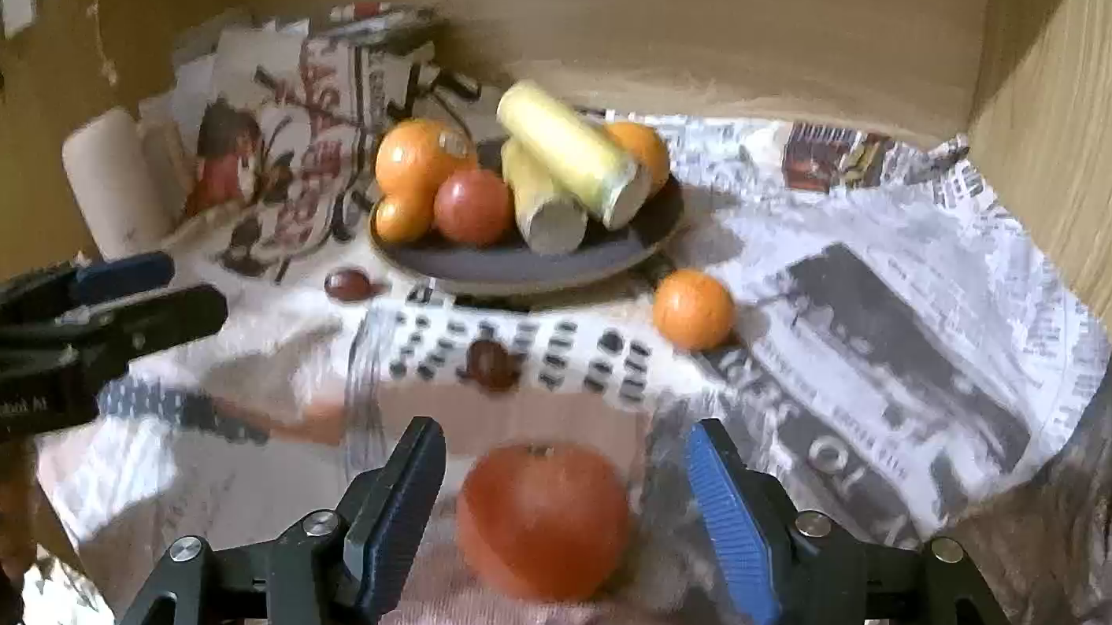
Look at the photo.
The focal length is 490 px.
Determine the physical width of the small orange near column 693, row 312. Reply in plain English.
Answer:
I'd say 35 millimeters.
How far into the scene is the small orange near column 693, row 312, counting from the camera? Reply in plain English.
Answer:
Its depth is about 199 millimeters.
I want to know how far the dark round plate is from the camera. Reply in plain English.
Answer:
I'd estimate 260 millimeters.
